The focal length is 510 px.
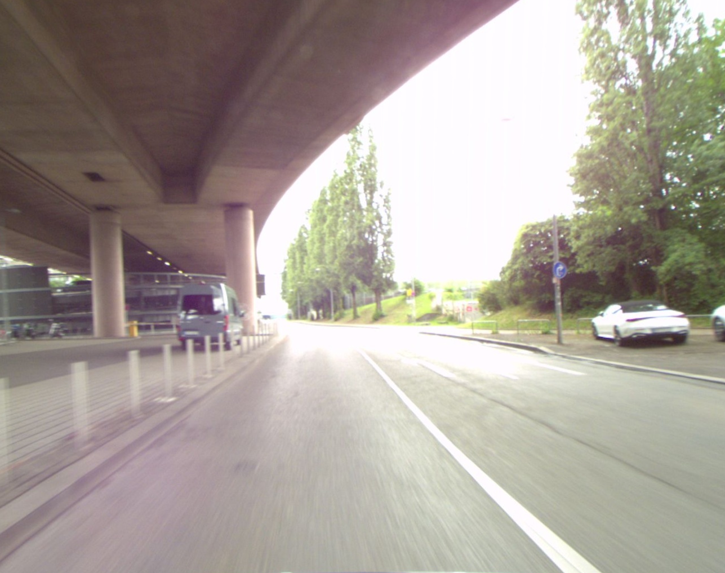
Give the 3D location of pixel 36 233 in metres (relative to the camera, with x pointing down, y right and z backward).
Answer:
(-4.71, -28.92, -41.66)

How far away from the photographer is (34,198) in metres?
37.9

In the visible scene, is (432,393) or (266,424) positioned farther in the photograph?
(432,393)

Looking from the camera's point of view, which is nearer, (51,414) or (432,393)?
(51,414)

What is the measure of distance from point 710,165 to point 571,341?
35.2 ft

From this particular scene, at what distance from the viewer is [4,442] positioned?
5.84 meters

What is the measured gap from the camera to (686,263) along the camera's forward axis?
23939 mm

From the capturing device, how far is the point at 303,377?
12715 mm

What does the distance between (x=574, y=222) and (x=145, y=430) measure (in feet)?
84.0

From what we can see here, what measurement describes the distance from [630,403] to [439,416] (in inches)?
135

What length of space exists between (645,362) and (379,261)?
154ft

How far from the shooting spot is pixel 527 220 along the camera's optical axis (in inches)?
1354

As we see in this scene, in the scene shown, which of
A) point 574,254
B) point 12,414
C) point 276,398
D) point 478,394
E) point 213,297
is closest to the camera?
point 12,414

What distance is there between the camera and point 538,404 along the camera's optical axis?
9.25 meters

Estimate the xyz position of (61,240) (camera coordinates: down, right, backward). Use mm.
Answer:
(-4601, -29989, -47022)

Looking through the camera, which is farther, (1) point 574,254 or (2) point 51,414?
(1) point 574,254

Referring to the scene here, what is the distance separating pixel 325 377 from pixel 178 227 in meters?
33.0

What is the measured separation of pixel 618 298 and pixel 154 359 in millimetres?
24677

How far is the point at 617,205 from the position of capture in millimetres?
26257

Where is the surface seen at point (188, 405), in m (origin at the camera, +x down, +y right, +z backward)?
(2.00, -2.96, -8.14)

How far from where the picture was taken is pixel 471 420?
7922 mm

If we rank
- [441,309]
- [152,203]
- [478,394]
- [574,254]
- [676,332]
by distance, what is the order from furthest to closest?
[441,309], [152,203], [574,254], [676,332], [478,394]

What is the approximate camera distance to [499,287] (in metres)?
36.7
